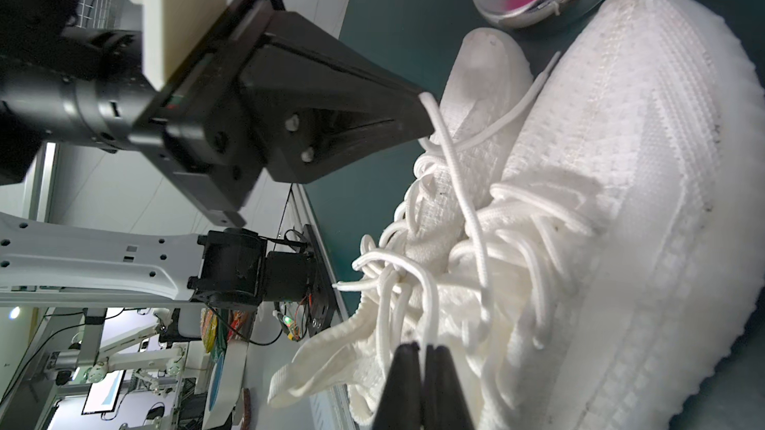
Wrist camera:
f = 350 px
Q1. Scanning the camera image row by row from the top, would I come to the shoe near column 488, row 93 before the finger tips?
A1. Yes.

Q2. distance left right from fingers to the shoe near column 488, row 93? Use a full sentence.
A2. I need to move sideways to line up with the shoe near column 488, row 93, and the move is 1.7 in right.

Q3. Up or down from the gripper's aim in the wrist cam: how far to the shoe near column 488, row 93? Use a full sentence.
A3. For the arm to point straight at the shoe near column 488, row 93, its up/down shift in the gripper's own frame is 1.4 in up.

